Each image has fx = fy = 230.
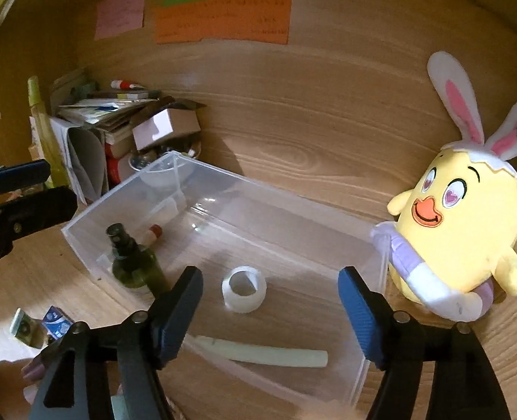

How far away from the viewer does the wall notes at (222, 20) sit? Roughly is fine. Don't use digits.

twenty-two centimetres

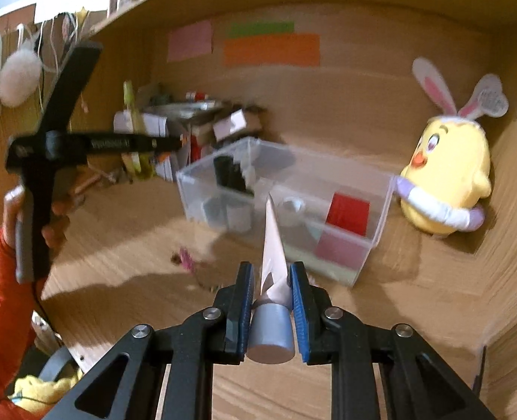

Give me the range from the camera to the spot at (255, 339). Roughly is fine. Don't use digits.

eight centimetres

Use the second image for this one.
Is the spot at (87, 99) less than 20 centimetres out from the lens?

no

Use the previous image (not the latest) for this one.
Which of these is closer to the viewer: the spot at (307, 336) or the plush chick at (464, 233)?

the plush chick at (464, 233)

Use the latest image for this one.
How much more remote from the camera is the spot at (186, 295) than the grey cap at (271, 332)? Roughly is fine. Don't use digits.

fifteen centimetres

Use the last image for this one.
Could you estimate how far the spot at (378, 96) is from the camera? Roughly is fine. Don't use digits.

thirty-two centimetres

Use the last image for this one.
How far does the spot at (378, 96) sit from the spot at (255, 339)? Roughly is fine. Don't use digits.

forty-one centimetres

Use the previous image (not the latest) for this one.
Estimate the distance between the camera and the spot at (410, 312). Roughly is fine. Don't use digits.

twenty centimetres

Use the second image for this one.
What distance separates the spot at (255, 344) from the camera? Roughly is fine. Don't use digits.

seven centimetres

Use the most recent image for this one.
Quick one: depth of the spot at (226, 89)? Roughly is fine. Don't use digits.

forty-five centimetres

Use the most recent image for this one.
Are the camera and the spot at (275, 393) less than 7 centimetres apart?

no

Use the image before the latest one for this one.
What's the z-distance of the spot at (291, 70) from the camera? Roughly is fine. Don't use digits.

twenty-four centimetres

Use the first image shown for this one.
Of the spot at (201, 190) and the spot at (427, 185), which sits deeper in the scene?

the spot at (201, 190)

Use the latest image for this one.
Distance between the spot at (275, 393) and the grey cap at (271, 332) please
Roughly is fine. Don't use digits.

twelve centimetres

